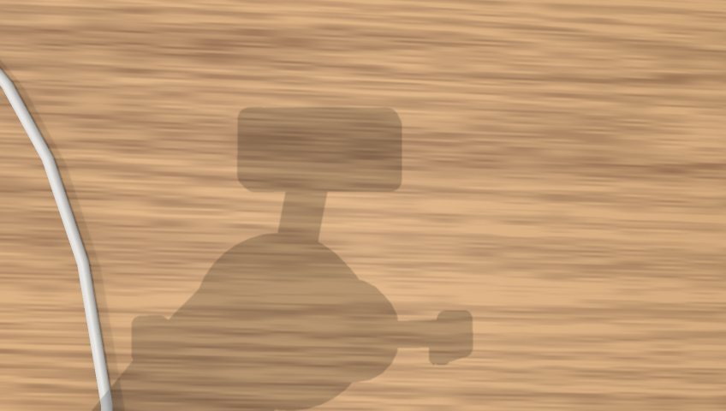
How far is it from the spot at <192, 92> over to the spot at <592, 317>? Answer in centimetres. Round it. ~19 centimeters
Along the viewing direction, how far away is the spot at <707, 80>? Answer in centimetres. Round it. ~24 centimeters
What's the distance between the spot at <12, 312> and the spot at <535, 259>? Answer in centimetres. Round it. ~21 centimeters
